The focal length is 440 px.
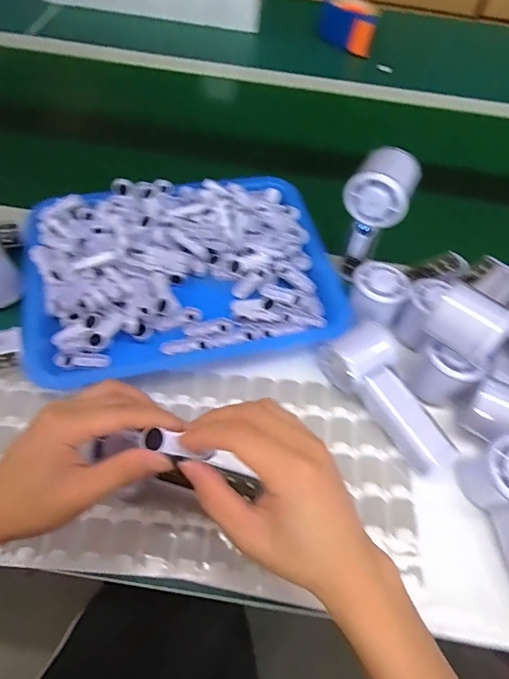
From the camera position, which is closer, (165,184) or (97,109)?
(165,184)

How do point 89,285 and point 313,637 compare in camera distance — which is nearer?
point 89,285

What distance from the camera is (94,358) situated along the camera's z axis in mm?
447

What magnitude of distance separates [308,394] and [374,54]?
75.3 cm

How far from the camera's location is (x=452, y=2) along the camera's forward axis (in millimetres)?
1838

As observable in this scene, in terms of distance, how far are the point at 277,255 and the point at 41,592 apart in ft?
2.778

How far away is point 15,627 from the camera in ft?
2.811

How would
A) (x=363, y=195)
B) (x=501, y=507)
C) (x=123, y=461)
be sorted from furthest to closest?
(x=363, y=195) → (x=501, y=507) → (x=123, y=461)

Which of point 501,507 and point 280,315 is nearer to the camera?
point 501,507

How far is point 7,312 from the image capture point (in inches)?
18.40

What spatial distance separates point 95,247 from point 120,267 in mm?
50

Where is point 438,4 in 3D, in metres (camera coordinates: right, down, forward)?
(0.770, -1.404, 1.826)

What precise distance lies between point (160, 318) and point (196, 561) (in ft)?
0.785

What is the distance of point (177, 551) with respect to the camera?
1.206 feet

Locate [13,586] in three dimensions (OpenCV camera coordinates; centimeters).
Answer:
(-47.7, 49.0, 86.3)

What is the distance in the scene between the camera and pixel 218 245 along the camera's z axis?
0.524 meters

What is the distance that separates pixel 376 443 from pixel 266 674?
0.851m

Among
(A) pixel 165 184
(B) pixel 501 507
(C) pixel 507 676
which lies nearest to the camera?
(B) pixel 501 507

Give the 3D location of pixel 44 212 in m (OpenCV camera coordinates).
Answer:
(-0.246, -0.149, 0.511)

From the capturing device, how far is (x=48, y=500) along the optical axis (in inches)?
10.06

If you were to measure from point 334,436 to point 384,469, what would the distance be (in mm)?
55

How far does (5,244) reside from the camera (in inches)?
19.55

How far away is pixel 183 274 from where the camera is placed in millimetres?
502
